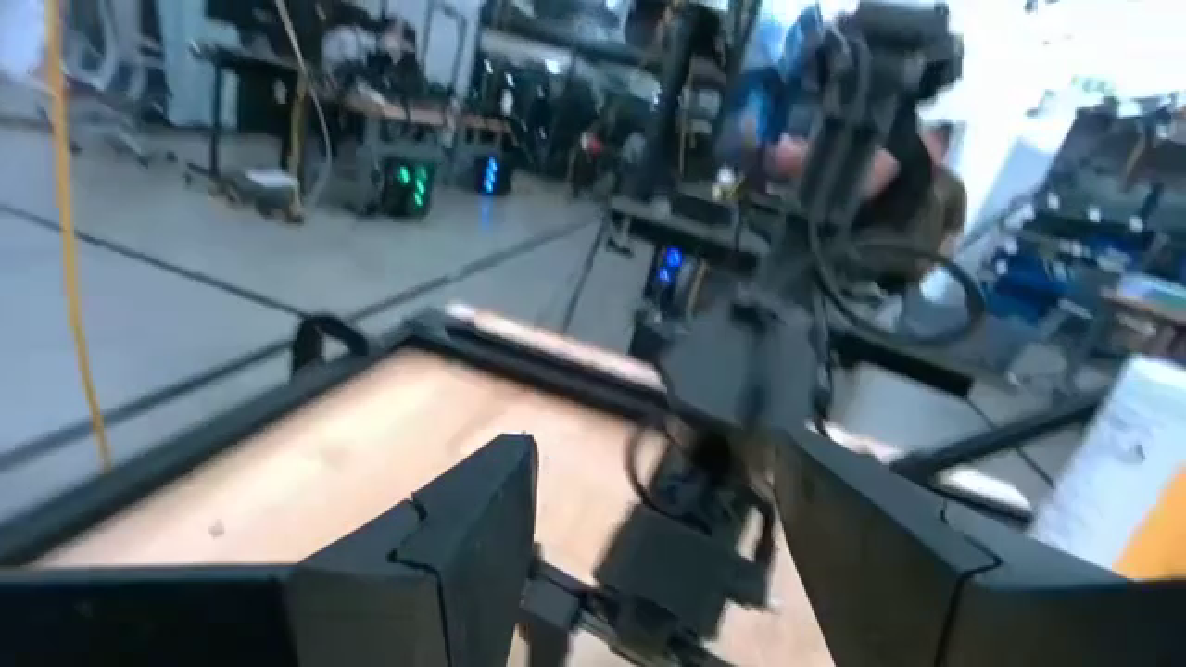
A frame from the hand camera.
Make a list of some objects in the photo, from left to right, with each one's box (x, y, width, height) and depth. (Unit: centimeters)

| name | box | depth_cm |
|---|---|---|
| wooden desk | [33, 306, 799, 361] | 41.0 |
| wooden desk | [341, 94, 170, 39] | 457.1 |
| wooden desk | [610, 196, 159, 73] | 111.5 |
| white and orange box | [1030, 356, 156, 224] | 44.6 |

